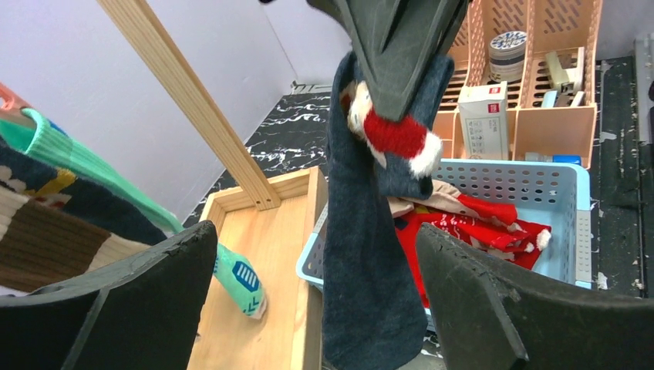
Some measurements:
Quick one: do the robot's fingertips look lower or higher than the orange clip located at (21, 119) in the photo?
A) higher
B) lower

B

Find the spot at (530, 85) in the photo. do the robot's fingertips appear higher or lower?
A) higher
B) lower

B

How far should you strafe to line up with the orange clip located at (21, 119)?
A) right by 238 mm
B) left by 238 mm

B

